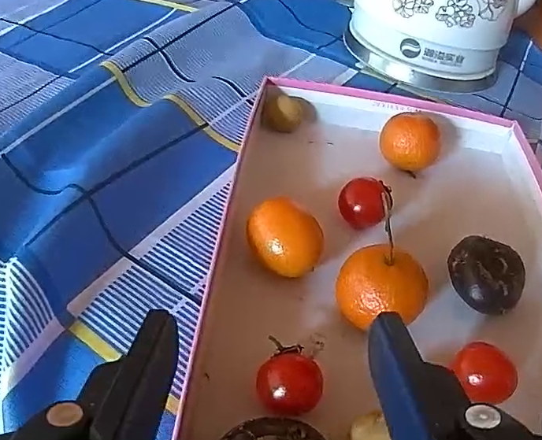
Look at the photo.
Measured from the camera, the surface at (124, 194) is 25cm away.
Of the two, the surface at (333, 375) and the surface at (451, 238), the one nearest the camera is the surface at (333, 375).
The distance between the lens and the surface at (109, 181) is 25cm.
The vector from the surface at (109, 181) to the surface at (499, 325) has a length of 22cm.
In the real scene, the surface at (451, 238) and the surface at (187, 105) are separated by 19cm, point to point.
